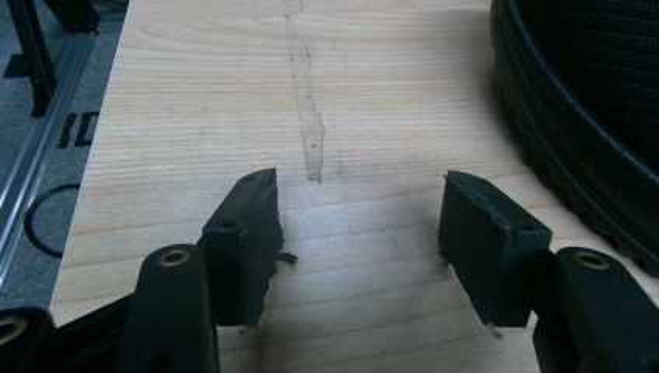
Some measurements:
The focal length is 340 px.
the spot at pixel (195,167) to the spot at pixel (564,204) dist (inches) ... 5.1
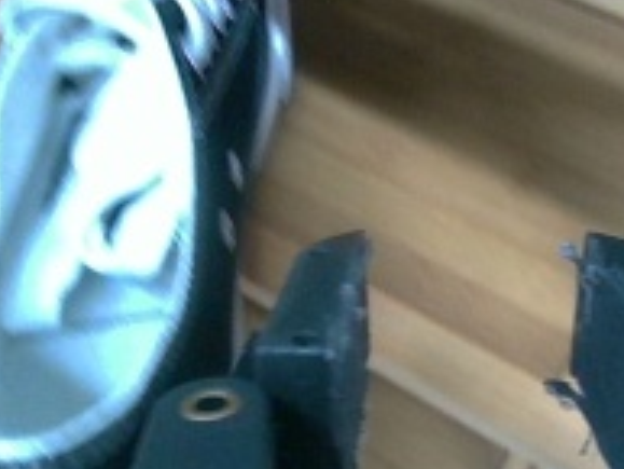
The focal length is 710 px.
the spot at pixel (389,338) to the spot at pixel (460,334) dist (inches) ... 0.9
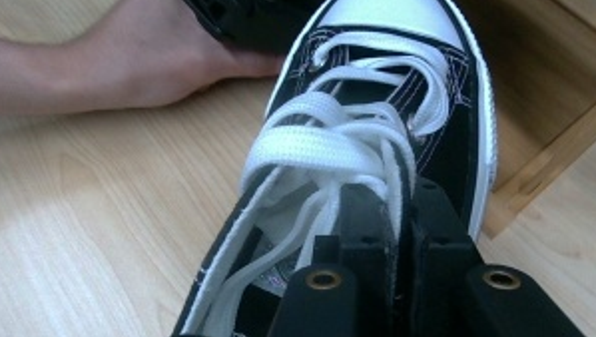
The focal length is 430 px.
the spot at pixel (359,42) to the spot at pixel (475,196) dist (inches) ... 2.5
